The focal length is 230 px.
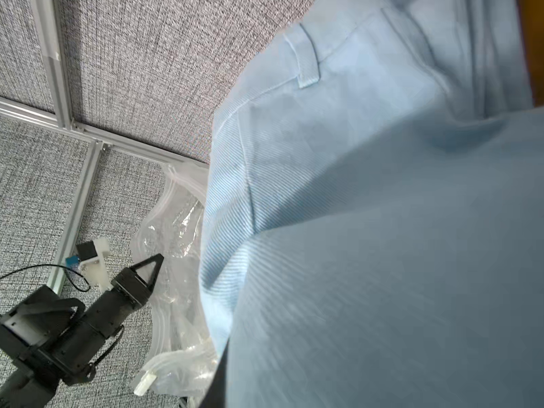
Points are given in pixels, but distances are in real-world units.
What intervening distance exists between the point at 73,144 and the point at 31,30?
33.3 centimetres

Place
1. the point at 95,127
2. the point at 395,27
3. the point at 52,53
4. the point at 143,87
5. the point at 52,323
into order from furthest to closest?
1. the point at 95,127
2. the point at 143,87
3. the point at 52,53
4. the point at 52,323
5. the point at 395,27

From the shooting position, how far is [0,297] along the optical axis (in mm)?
545

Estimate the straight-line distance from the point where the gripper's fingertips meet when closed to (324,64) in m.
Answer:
0.135

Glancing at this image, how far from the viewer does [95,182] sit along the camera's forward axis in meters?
0.717

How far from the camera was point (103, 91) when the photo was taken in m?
0.592

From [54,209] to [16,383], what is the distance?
1.698 ft

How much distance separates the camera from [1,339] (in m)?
0.276

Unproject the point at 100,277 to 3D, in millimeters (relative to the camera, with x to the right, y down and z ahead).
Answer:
(-292, 116, 380)

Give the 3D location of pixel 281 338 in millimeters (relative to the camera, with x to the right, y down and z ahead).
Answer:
(2, 33, 61)

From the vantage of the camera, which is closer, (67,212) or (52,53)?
(52,53)

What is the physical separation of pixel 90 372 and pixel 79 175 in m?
0.593

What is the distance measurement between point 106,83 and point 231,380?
0.733 m

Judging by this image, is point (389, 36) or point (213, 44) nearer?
point (389, 36)

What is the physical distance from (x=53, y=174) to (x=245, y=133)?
0.823 metres

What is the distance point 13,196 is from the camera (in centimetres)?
59.5

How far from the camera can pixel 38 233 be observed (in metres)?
0.612

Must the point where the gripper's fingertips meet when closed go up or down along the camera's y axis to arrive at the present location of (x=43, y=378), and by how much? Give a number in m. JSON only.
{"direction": "down", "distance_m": 0.166}

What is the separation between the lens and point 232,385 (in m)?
0.064

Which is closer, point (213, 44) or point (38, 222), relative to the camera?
point (213, 44)

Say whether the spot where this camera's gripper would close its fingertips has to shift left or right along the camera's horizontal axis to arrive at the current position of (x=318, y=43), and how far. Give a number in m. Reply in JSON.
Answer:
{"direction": "right", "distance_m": 0.031}

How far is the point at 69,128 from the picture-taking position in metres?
0.677

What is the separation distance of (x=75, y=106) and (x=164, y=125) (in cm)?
24.6

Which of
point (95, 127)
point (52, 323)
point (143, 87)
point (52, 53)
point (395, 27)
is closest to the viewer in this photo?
point (395, 27)

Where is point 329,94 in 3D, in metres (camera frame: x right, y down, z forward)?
(0.032, -0.057, 0.128)

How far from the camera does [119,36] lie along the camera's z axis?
1.490 feet

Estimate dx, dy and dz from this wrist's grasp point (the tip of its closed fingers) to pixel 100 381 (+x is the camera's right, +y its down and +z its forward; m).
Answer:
(-0.476, 0.414, 0.533)
